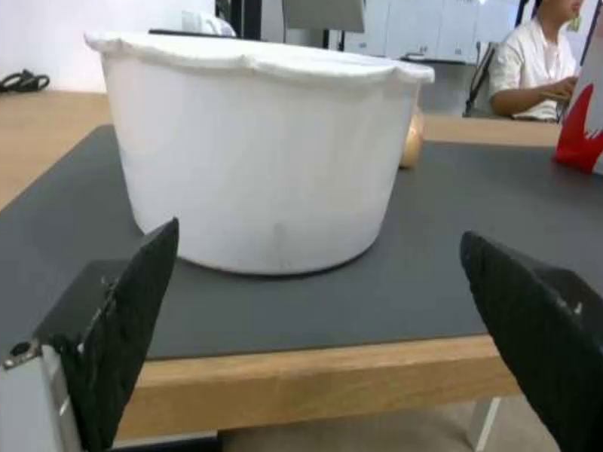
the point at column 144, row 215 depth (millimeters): 225
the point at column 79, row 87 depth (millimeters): 697
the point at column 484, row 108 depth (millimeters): 2152
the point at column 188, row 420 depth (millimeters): 168
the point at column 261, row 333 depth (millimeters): 182
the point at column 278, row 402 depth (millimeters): 175
